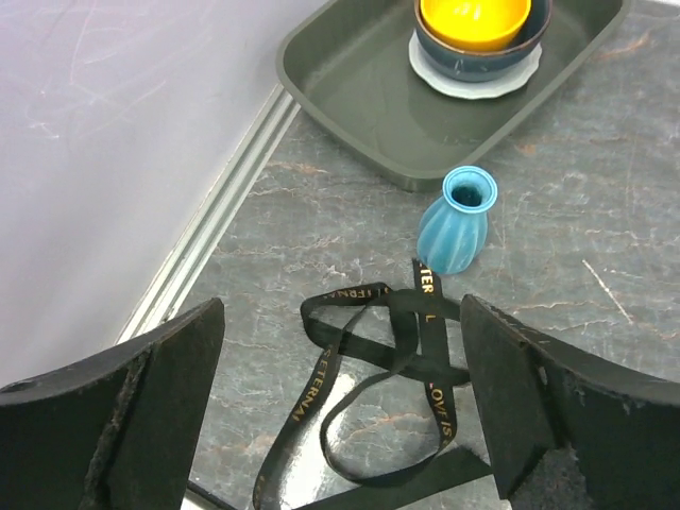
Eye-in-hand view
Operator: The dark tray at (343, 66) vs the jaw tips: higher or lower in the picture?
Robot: higher
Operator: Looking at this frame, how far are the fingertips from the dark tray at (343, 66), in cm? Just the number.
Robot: 44
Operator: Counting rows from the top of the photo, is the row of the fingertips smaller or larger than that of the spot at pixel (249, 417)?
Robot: smaller
